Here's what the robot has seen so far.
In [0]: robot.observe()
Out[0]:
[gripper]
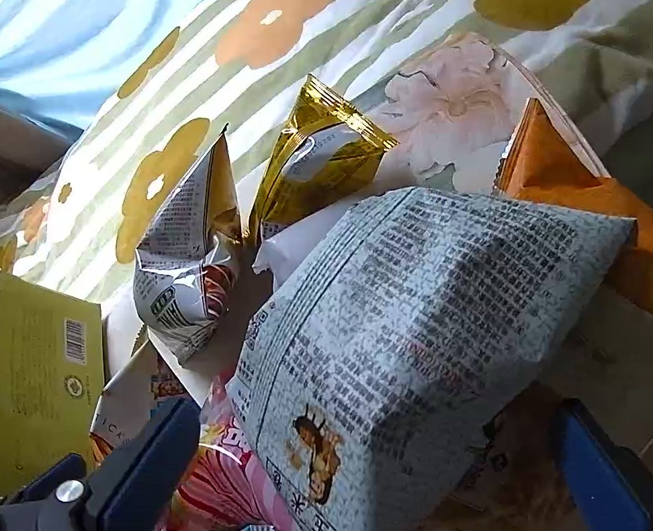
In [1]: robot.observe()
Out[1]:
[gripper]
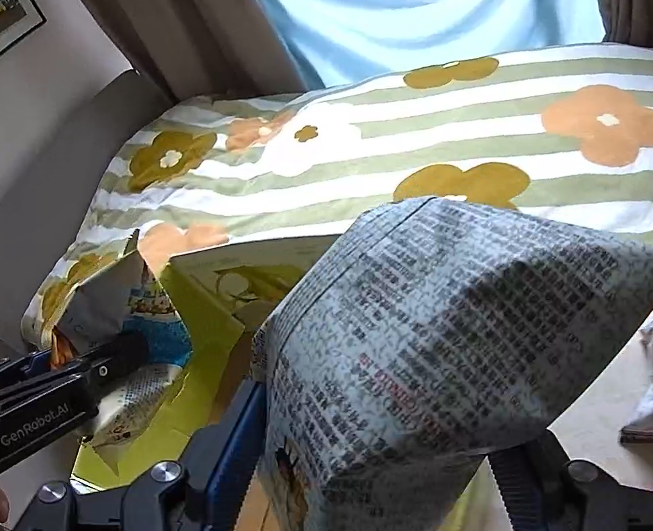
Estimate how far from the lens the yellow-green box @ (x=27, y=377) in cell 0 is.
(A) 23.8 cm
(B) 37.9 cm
A
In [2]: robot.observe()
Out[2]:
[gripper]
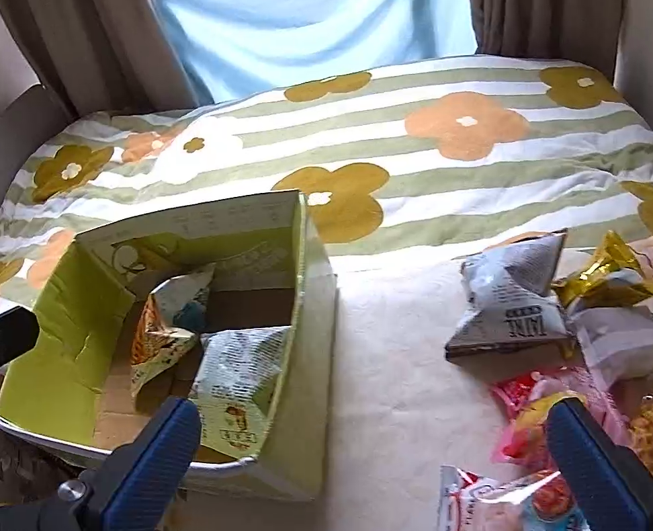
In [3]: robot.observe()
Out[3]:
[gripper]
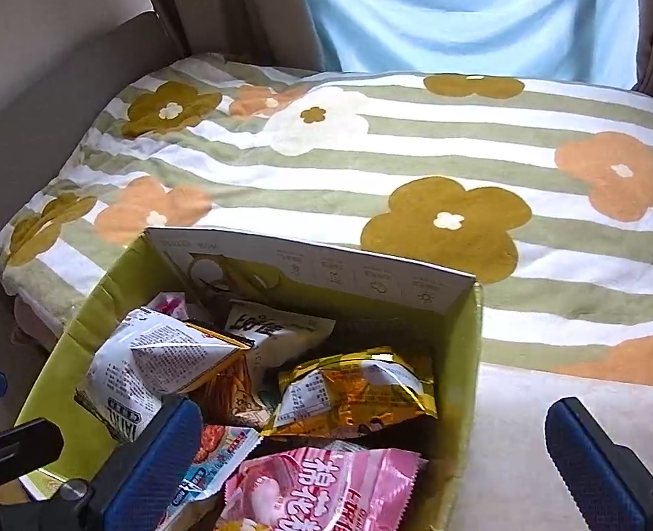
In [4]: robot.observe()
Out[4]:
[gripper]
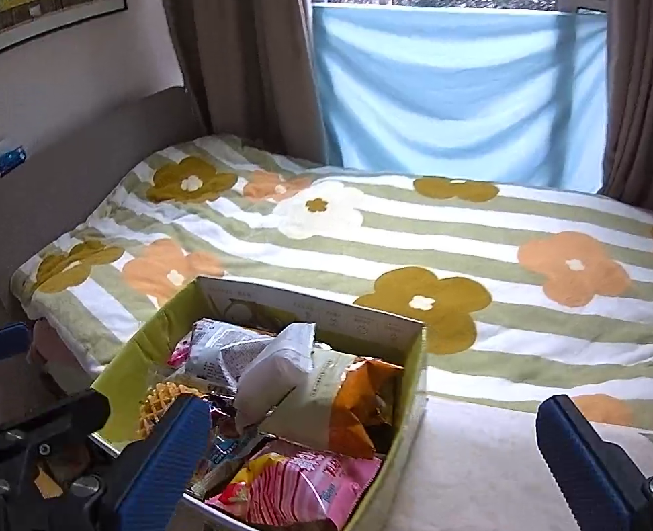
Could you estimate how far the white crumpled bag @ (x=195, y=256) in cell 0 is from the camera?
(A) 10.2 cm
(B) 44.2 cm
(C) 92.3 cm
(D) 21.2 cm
D
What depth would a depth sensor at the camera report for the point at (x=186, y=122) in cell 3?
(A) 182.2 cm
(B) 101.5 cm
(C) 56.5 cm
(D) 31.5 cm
B
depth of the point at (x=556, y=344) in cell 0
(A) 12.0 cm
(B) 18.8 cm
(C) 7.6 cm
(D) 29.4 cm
C
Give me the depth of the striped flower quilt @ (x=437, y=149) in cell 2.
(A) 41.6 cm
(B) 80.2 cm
B
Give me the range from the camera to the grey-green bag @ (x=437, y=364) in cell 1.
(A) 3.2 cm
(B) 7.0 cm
B
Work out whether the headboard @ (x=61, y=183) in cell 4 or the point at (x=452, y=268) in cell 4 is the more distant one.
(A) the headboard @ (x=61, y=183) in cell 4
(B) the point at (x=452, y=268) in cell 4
A
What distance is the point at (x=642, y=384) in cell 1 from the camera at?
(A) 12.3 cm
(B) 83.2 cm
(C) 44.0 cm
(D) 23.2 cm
D
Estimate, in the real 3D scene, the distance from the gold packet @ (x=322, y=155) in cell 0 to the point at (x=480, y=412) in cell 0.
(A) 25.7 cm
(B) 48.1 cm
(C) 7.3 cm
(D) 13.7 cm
D
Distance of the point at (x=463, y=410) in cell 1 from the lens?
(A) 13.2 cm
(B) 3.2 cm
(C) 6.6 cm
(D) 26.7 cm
C
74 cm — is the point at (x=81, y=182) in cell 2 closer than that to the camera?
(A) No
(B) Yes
A
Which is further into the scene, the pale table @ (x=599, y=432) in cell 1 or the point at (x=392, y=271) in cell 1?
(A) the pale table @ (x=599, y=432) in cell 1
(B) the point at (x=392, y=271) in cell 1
A
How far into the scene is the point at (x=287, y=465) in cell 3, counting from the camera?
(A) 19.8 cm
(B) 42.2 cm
A
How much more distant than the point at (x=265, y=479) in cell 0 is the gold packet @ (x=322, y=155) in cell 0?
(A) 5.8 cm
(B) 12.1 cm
A
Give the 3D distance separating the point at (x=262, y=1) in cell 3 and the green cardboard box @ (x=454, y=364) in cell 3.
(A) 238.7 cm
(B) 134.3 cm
B
